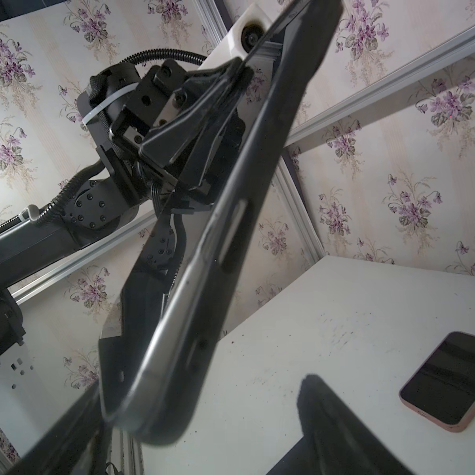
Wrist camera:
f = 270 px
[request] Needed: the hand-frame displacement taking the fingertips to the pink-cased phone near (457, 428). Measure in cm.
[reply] Shift 30.9cm right, 25.5cm down and 12.6cm forward.
